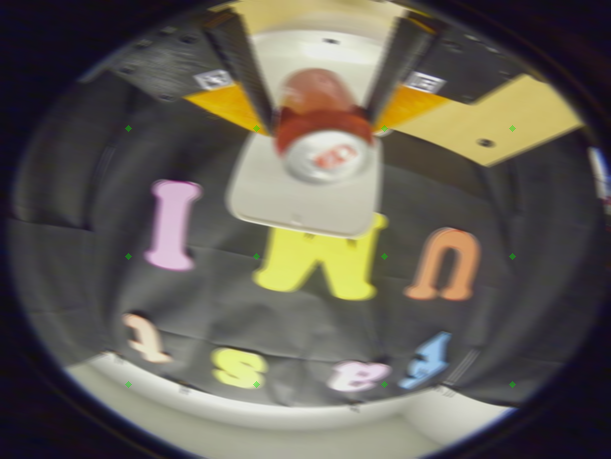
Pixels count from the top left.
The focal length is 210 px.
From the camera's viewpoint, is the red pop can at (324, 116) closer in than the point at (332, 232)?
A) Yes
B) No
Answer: A) Yes
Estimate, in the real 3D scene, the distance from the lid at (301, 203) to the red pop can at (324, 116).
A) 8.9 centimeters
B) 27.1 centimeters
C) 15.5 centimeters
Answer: C) 15.5 centimeters
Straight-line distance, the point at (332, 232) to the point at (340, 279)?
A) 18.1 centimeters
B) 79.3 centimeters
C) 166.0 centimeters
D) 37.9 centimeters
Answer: D) 37.9 centimeters
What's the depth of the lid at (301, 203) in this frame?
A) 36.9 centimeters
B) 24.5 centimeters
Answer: B) 24.5 centimeters
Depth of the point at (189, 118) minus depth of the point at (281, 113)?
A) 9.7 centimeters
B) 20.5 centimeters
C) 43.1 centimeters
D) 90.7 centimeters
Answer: C) 43.1 centimeters
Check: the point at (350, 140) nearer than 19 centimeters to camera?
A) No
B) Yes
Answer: B) Yes
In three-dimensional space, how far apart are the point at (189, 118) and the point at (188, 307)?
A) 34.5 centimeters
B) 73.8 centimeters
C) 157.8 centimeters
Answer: B) 73.8 centimeters
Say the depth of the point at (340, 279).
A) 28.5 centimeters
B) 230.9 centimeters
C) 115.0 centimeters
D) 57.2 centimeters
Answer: D) 57.2 centimeters
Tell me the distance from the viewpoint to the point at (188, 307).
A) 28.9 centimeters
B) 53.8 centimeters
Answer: B) 53.8 centimeters
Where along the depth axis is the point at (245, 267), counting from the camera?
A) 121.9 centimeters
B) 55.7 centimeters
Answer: B) 55.7 centimeters
